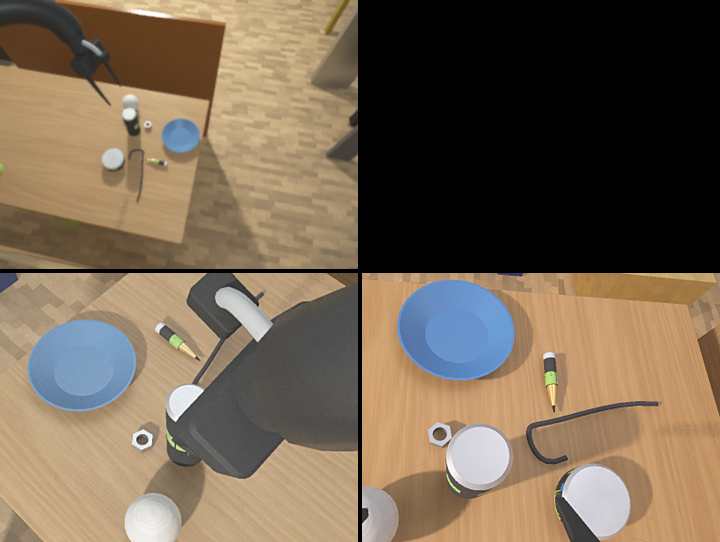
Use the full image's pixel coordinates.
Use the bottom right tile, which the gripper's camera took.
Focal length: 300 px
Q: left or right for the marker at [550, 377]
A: right
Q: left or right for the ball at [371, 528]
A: left
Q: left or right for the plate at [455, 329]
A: left
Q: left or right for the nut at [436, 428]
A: left
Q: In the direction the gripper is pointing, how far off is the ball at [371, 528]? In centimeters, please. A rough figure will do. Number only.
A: 11
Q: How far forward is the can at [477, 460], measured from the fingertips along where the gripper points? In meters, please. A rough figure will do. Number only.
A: 0.08
